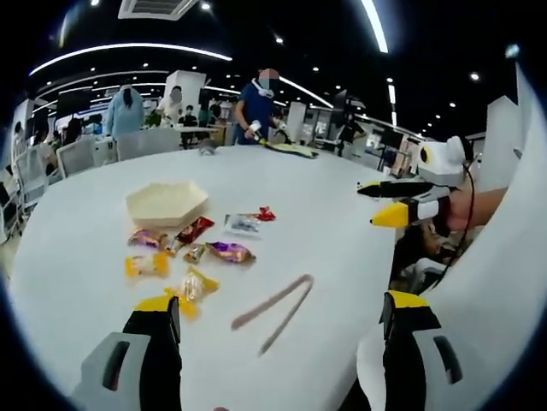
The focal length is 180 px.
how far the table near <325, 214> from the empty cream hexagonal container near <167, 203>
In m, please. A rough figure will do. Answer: About 0.42 m apart.
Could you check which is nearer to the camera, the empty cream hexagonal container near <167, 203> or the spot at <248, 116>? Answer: The empty cream hexagonal container near <167, 203>, I think.
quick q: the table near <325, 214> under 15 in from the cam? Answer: no
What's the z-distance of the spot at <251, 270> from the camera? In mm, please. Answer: Its depth is about 274 mm.
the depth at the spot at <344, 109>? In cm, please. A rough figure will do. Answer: Maybe 176 cm.
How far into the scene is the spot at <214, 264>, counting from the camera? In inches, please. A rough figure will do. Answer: I'd say 11 in.
